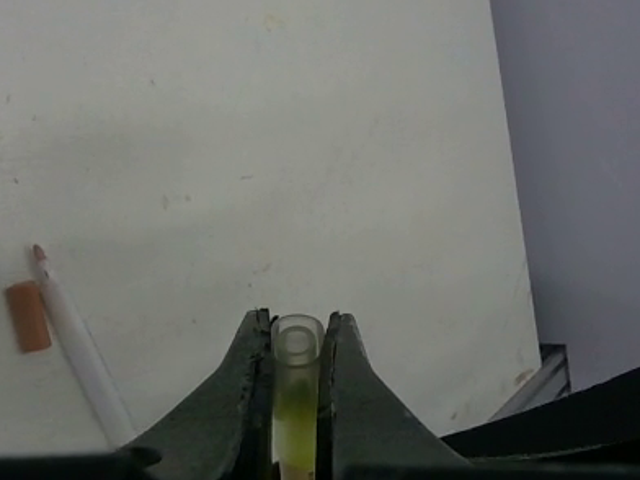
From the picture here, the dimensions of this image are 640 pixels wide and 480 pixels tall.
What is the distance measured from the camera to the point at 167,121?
0.353 m

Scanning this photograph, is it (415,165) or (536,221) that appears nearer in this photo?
(415,165)

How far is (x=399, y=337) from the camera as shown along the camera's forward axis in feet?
1.675

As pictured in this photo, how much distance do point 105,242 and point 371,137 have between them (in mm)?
242

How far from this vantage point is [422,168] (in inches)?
21.65

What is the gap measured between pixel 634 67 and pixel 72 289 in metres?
0.602

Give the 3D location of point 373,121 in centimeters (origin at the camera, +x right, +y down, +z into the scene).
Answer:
(4.2, -9.4, 49.9)

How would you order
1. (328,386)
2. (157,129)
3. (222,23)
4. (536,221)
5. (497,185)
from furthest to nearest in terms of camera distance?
1. (536,221)
2. (497,185)
3. (222,23)
4. (157,129)
5. (328,386)

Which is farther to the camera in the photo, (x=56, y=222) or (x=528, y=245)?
(x=528, y=245)

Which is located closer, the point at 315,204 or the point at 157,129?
the point at 157,129

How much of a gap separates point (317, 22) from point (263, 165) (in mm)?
124

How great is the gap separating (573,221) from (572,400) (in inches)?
23.24

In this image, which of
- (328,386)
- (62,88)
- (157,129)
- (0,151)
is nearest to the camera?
(328,386)

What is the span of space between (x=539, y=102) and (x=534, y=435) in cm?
61.4

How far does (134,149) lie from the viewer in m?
0.337

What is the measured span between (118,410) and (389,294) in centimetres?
24.3

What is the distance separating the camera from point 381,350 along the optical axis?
492 mm

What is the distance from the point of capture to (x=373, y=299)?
1.600 feet

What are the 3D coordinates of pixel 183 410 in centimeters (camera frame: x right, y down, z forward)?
(-1.9, 2.3, 9.0)

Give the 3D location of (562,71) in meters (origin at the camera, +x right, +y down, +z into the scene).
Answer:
(0.273, -0.190, 0.696)

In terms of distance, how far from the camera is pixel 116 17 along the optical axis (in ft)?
1.085

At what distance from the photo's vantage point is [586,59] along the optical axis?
2.223 ft

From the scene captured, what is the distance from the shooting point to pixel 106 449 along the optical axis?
0.313 m
